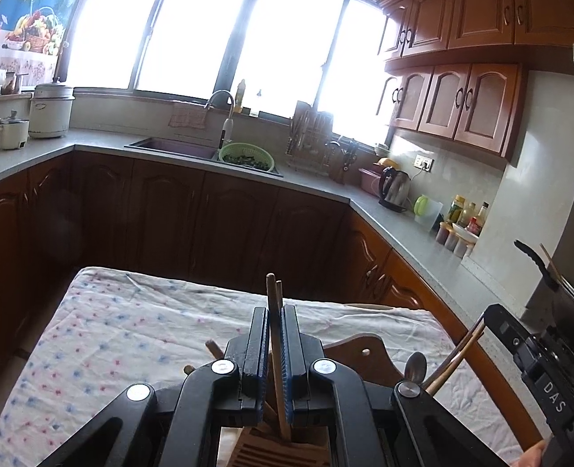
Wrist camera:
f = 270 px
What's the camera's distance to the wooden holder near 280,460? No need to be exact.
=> Approx. 0.17 meters.
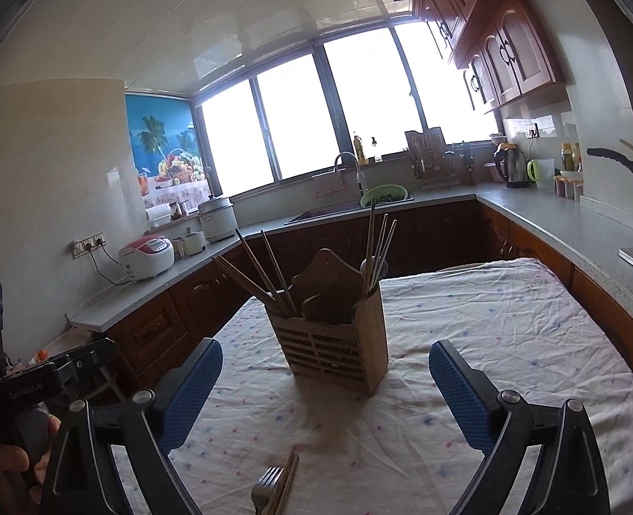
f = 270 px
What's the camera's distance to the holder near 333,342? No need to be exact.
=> Approx. 0.32 meters.
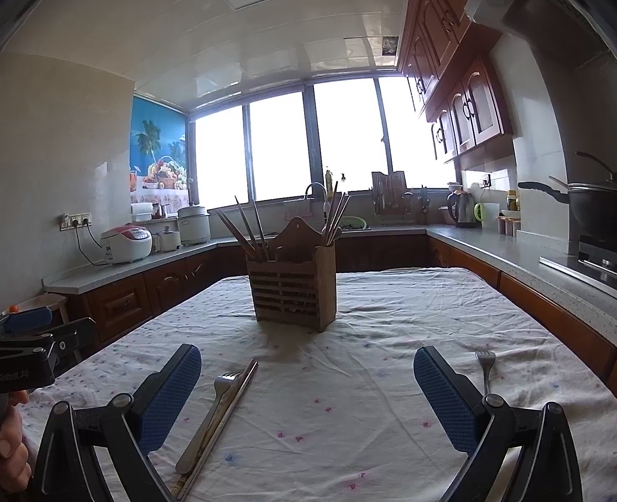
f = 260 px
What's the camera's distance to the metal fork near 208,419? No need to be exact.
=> Approx. 0.21 meters.
